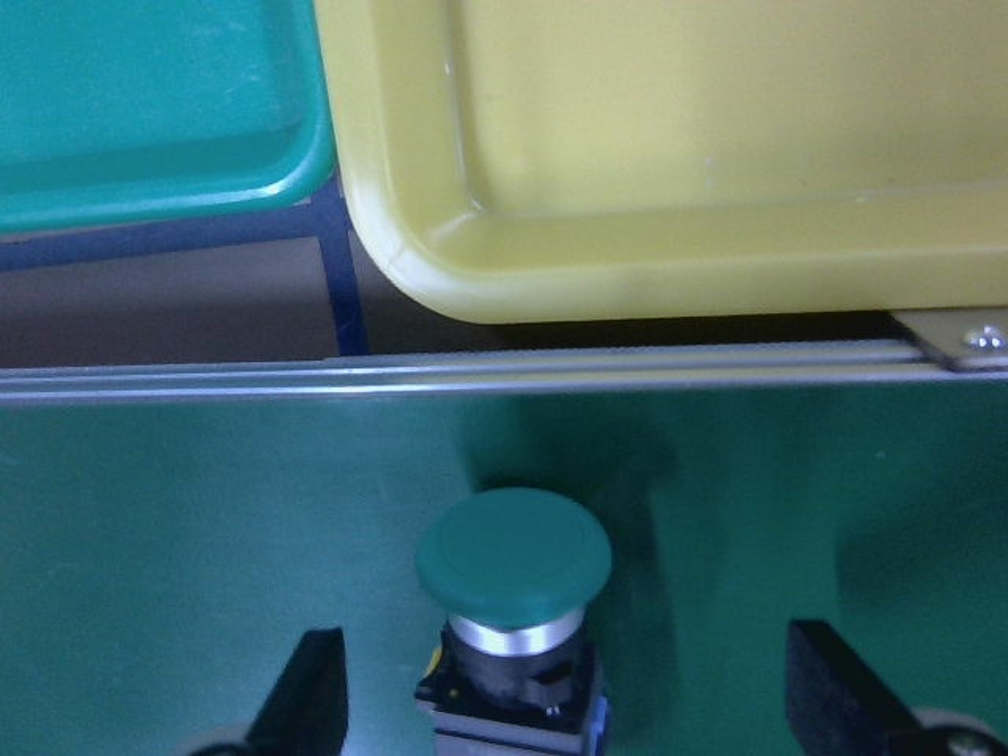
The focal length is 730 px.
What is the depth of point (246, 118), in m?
0.217
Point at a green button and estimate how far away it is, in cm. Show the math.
Pixel: (512, 558)
Edge pixels: (419, 573), (609, 542)
Size in pixels = sqrt((609 - 419)**2 + (573 - 542)**2) = 193 px
Real size ~ 3.9 cm
Distance from the camera = focal length * real size / size in pixels = 730 * 3.9 / 193 = 14.8 cm
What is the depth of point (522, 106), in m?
0.199
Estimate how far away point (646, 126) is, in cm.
19.4
